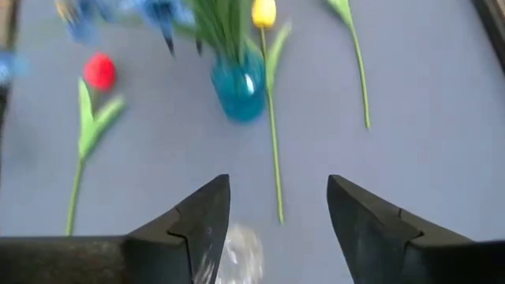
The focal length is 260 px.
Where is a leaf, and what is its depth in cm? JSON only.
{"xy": [276, 48], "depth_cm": 38.2}
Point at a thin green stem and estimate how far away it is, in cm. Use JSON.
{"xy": [71, 218], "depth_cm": 32.7}
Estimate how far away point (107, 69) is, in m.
0.358
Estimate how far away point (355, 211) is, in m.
0.081
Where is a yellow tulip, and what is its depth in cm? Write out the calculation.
Position in the image: (267, 16)
Endpoints: (252, 14), (275, 14)
Apparent size = 275 - 252 = 23 px
Real size: about 3.6 cm
Depth = focal length * real size / apparent size = 260 * 3.6 / 23 = 40.7 cm
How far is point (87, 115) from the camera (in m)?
0.354
